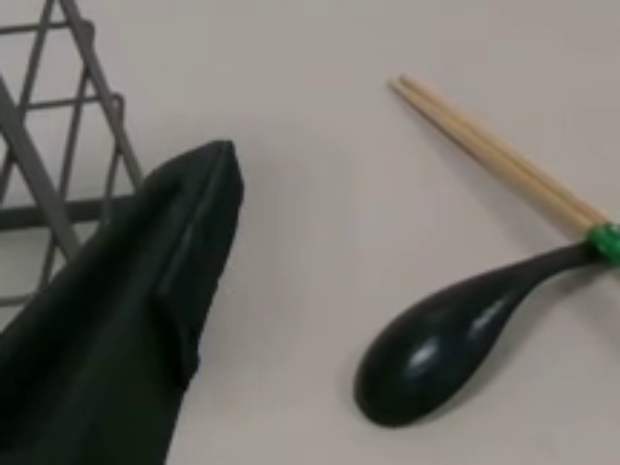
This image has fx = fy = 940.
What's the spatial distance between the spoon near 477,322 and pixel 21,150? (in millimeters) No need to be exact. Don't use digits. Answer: one hundred fifty-three millimetres
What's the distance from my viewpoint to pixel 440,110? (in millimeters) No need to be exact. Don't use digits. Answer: four hundred fifty-two millimetres
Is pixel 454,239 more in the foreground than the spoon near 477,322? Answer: no
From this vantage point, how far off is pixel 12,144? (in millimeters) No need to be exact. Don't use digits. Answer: two hundred sixty-seven millimetres
